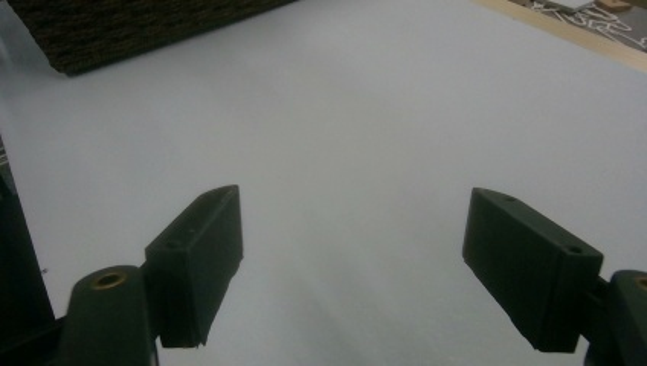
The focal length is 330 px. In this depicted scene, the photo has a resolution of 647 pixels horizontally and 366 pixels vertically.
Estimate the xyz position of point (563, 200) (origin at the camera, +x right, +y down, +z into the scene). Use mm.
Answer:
(162, 11, 220)

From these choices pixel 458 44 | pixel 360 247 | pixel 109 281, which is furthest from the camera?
pixel 458 44

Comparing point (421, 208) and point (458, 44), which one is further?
point (458, 44)

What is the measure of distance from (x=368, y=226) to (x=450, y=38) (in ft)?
0.833

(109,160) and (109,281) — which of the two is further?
(109,160)

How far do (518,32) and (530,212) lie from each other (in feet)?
1.191

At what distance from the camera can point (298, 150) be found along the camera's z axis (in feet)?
0.802

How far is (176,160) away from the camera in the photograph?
0.775ft

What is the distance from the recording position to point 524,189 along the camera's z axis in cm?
22.5

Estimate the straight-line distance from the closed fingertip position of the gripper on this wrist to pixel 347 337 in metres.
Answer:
0.087

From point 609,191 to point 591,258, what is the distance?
213mm

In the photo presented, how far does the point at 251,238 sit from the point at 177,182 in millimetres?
70

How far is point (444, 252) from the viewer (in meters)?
0.196

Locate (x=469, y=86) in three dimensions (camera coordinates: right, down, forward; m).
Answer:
(0.133, -0.088, 0.298)

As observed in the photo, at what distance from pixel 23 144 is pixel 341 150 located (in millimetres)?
237

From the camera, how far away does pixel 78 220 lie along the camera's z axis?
0.672ft

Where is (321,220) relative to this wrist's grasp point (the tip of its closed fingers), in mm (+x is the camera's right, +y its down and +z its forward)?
(-10, 15, 95)

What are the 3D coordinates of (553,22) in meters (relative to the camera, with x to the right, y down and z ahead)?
(0.290, -0.204, 0.413)

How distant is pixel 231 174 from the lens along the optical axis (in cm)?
23.0

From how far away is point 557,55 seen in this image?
0.331m

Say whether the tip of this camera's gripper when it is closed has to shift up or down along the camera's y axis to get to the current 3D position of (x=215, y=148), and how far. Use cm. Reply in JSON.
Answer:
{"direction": "up", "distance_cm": 3.4}

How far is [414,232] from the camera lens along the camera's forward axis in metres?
0.204

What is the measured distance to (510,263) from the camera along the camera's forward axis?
8.2 centimetres

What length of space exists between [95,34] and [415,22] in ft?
1.050

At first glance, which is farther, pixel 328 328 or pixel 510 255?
pixel 328 328

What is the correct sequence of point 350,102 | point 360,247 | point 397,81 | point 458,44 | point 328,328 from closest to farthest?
point 328,328, point 360,247, point 350,102, point 397,81, point 458,44

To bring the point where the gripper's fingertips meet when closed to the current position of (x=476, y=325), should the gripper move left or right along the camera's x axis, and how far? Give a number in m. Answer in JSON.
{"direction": "right", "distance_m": 0.071}
